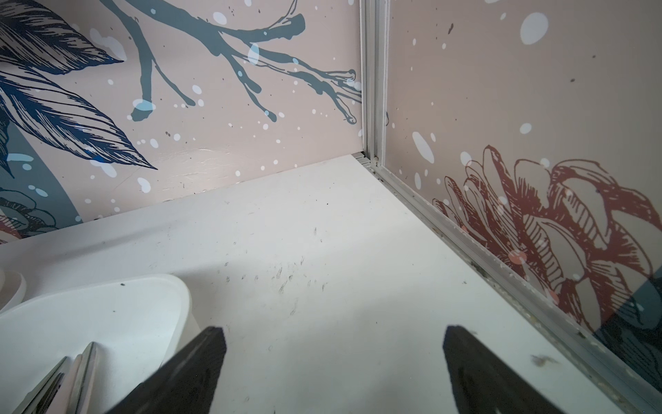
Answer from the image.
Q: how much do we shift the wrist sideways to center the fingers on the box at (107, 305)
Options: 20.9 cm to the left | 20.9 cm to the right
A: 20.9 cm to the left
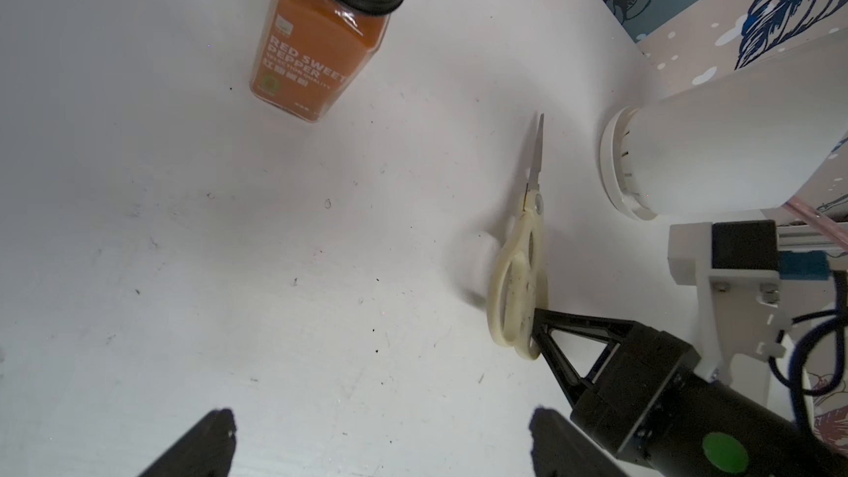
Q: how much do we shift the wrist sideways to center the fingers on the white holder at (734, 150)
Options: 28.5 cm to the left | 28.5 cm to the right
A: 28.5 cm to the right
